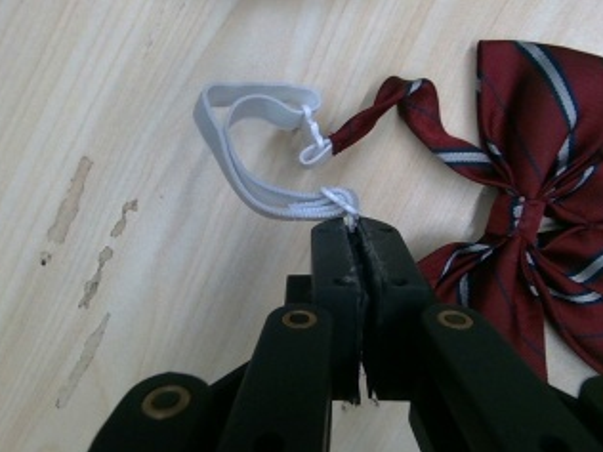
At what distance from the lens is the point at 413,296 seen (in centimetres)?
7.7

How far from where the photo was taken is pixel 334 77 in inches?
6.47

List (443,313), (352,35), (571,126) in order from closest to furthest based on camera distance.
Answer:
1. (443,313)
2. (571,126)
3. (352,35)

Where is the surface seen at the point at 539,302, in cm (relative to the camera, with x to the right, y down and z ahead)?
(8.8, 2.8, 15.0)

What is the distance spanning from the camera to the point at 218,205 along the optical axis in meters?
0.171

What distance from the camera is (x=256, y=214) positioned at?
16.9 centimetres

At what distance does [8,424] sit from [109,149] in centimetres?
12.9

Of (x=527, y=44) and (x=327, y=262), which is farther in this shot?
(x=527, y=44)

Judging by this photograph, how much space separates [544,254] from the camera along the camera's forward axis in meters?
0.149

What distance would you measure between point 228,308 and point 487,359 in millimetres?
127

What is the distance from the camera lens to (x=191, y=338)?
17.4 cm

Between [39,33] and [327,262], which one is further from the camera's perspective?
[39,33]

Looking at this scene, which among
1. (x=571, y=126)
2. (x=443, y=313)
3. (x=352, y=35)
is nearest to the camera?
(x=443, y=313)

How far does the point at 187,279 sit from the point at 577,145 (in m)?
0.157

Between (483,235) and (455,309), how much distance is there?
0.094 m

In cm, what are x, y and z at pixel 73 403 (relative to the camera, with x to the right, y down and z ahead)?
(-9.8, 7.7, 18.1)

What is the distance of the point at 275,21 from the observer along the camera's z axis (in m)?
0.166

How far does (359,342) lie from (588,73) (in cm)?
13.2

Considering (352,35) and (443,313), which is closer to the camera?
(443,313)

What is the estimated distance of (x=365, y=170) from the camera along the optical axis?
0.539ft

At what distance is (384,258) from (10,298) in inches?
6.82

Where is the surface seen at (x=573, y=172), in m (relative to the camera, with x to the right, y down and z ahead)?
(0.097, -0.019, 0.144)

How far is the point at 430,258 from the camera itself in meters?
0.153
